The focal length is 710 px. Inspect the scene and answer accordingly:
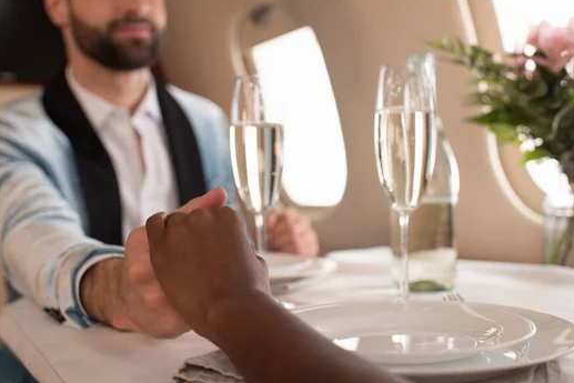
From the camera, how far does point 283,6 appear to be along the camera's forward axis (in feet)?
7.71

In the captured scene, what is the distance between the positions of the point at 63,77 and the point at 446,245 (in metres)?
1.17

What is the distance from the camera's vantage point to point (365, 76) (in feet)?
7.22

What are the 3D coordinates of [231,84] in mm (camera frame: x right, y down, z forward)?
(-211, -405, 2701)

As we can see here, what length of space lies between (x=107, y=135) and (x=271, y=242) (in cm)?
63

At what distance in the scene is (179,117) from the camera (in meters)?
1.94

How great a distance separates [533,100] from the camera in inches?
43.2

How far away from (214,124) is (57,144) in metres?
0.55

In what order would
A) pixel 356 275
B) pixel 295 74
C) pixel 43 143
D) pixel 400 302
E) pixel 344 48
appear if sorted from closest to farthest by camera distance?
1. pixel 400 302
2. pixel 356 275
3. pixel 43 143
4. pixel 344 48
5. pixel 295 74

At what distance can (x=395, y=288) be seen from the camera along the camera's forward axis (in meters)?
1.03

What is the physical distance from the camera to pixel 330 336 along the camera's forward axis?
628 millimetres

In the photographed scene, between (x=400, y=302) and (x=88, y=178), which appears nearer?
(x=400, y=302)

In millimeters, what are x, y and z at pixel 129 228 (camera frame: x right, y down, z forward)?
(-397, 92, 1789)

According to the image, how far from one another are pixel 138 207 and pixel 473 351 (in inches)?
55.0

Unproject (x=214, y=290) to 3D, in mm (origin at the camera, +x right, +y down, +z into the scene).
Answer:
(-55, 75, 541)

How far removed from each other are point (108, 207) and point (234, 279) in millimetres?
1176

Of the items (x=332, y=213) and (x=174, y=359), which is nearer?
(x=174, y=359)

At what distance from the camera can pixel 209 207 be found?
2.25 ft

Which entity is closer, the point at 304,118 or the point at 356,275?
the point at 356,275

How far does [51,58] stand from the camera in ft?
9.13

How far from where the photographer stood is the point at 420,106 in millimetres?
840

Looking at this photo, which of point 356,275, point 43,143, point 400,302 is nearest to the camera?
point 400,302

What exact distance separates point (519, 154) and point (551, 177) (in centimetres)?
10
